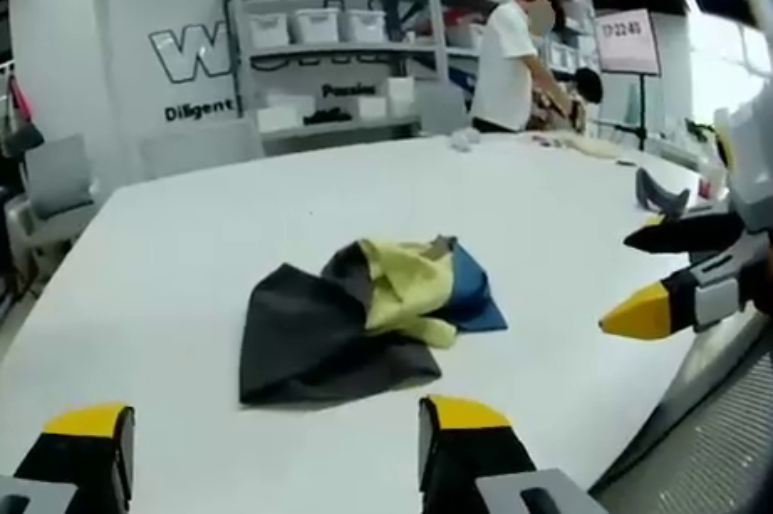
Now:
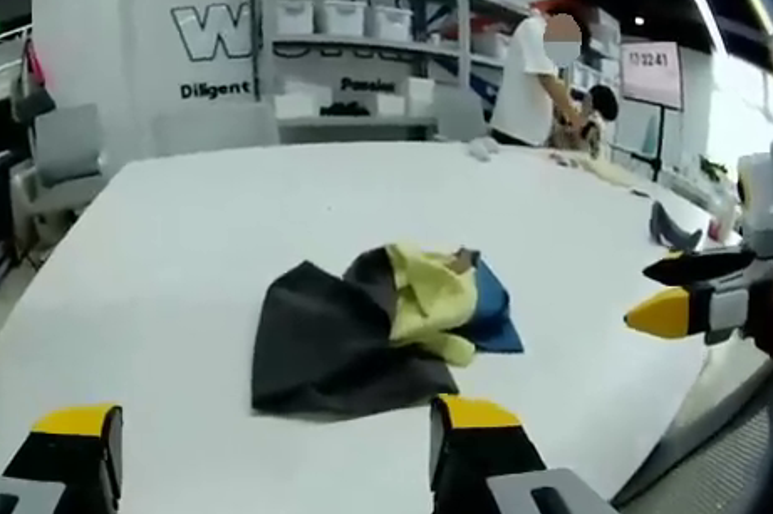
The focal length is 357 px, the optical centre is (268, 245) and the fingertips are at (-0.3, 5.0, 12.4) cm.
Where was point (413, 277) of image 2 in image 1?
[387, 267]
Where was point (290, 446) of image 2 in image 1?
[279, 438]
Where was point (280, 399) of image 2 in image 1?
[266, 393]
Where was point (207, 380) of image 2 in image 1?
[198, 383]
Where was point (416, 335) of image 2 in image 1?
[394, 322]
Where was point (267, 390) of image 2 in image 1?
[254, 386]
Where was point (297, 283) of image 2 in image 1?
[278, 285]
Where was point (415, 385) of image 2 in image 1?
[396, 370]
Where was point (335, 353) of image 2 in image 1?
[316, 346]
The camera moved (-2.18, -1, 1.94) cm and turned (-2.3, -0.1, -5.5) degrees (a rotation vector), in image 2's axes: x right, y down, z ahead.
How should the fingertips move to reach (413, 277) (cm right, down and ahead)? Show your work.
In image 1: (387, 267)
Lens distortion: too large to triangulate
Depth by eye ~ 31.4 cm
Right of the camera ~ 13.6 cm
Down from the camera ~ 2.9 cm
From the fingertips = (right, down, depth) - fingertips = (13.6, 2.9, 31.4) - (-0.3, 5.0, 12.4) = (13.9, -2.1, 19.0) cm
Would closing now pinch that exact spot? no
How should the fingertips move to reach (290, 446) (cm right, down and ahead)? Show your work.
In image 1: (279, 438)
Lens distortion: too large to triangulate
Depth by eye ~ 22.5 cm
Right of the camera ~ 1.6 cm
Down from the camera ~ 14.3 cm
From the fingertips = (right, down, depth) - fingertips = (1.6, 14.3, 22.5) - (-0.3, 5.0, 12.4) = (1.9, 9.3, 10.1) cm
Would closing now pinch that exact spot? no
